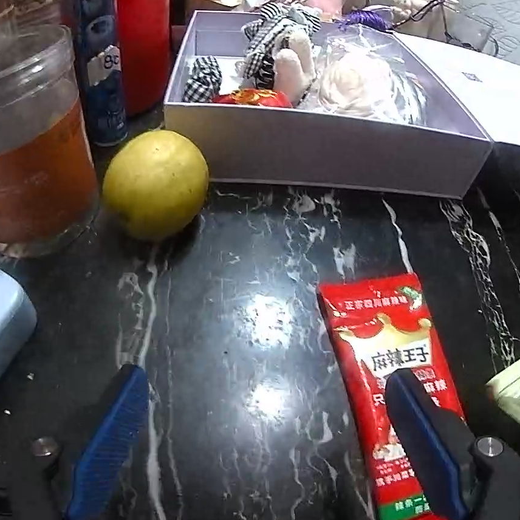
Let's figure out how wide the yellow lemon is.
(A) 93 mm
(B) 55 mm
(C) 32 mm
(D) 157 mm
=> (B)
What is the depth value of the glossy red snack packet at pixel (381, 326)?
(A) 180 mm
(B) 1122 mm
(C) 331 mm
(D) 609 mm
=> (A)
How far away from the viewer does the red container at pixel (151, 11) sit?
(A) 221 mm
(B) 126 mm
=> (A)
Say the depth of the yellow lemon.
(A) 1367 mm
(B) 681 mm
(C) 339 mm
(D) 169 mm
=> (D)
